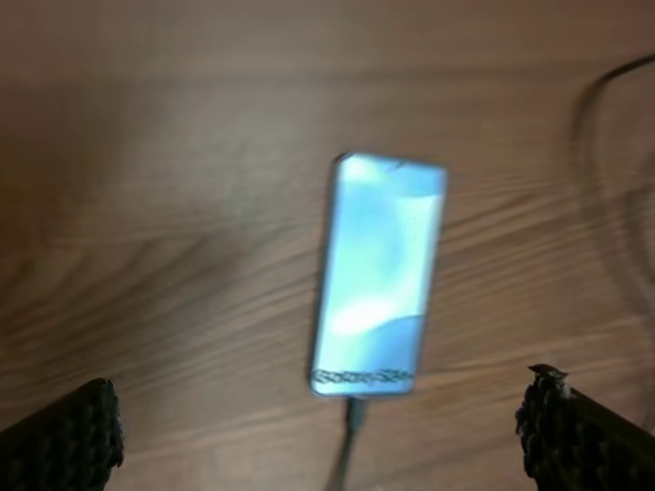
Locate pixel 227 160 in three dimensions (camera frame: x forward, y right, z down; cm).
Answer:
(25.6, -5.9, -5.0)

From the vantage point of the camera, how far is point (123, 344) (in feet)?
0.818

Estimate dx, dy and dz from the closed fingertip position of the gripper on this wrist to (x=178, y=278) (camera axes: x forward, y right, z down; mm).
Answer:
(160, -82, -14)

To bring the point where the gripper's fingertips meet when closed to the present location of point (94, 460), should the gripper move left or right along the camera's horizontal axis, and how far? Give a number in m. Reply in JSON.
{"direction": "left", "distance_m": 0.038}

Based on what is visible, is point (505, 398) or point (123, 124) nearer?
point (123, 124)

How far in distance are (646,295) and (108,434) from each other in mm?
451

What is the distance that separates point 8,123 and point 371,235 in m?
0.209

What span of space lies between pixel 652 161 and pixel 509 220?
152 mm

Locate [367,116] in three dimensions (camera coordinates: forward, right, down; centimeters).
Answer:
(28.3, 2.5, -8.2)

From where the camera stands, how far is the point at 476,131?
313 mm

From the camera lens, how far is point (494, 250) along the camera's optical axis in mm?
333

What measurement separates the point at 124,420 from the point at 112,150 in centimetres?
15.7

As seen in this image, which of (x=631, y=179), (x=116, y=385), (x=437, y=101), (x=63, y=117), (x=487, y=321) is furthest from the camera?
(x=631, y=179)

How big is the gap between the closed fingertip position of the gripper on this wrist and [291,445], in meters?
0.226

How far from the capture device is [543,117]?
331 mm

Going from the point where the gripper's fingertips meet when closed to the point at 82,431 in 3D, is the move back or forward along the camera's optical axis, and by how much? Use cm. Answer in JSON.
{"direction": "back", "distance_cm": 2.1}

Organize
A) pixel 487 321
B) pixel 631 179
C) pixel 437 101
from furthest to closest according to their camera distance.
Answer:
pixel 631 179, pixel 487 321, pixel 437 101

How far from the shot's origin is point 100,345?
245 millimetres

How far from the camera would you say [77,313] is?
0.782 ft

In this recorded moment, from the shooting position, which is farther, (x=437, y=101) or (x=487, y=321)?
(x=487, y=321)

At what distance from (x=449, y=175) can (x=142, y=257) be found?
20.7cm

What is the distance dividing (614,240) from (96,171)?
0.391 meters

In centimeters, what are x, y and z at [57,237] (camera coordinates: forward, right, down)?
(23.0, -14.4, -0.4)

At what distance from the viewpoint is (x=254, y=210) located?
266 millimetres

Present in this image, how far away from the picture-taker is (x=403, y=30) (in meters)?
0.283

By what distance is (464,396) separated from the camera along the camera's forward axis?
0.344 meters

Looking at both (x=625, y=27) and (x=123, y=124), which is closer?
(x=123, y=124)
